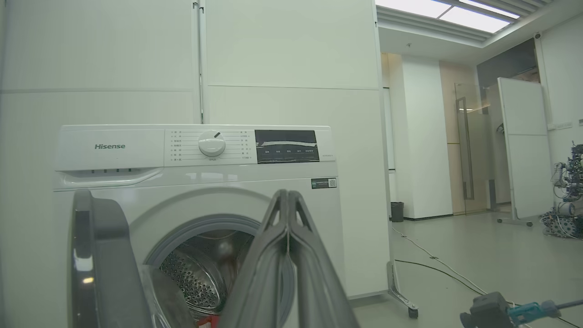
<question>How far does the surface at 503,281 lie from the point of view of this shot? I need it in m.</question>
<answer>1.304</answer>
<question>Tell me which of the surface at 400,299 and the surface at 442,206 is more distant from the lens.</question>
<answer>surface at 442,206</answer>
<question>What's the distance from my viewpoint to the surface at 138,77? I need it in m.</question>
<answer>0.790</answer>
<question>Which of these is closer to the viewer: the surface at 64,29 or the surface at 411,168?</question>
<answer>surface at 64,29</answer>
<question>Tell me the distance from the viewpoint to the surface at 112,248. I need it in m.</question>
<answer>0.152</answer>
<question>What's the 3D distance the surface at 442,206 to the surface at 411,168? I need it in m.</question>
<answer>0.749</answer>
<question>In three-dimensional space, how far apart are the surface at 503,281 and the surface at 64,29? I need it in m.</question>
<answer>2.483</answer>
